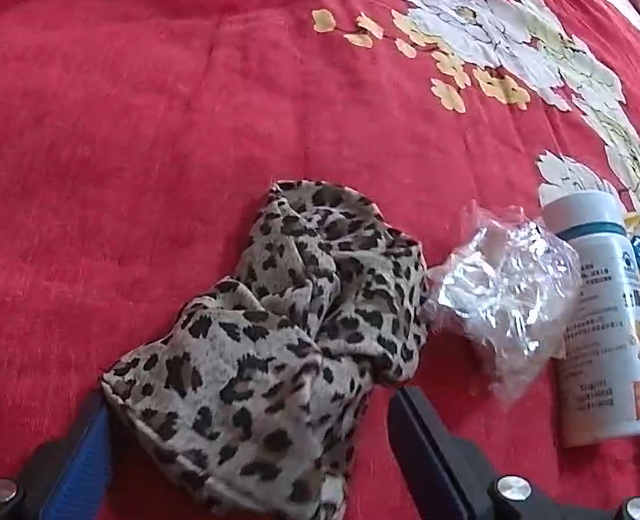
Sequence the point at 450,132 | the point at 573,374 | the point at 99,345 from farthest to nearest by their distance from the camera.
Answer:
1. the point at 450,132
2. the point at 573,374
3. the point at 99,345

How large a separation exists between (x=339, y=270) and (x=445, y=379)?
0.061 metres

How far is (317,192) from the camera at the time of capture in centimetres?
14.7

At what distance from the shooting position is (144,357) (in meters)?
0.108

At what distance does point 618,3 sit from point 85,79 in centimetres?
104.5

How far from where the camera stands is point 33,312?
10.9 cm

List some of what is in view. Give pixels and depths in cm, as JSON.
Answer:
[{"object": "red floral bedspread", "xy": [127, 56], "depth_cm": 16.2}]

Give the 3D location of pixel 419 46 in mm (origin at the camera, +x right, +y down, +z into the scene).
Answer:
(61, -124, 253)

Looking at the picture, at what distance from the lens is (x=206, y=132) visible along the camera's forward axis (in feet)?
0.521

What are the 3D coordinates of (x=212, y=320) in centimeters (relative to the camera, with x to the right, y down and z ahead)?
(-2.5, 1.4, 10.7)

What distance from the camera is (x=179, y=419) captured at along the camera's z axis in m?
0.095

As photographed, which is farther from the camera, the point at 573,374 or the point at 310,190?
the point at 573,374

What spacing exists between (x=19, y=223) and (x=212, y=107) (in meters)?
0.081

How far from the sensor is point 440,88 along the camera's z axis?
235 millimetres

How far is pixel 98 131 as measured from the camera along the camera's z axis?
0.141 metres

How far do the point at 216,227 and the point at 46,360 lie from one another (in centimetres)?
6.5

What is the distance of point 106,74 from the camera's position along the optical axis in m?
0.153

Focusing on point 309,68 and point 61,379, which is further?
point 309,68
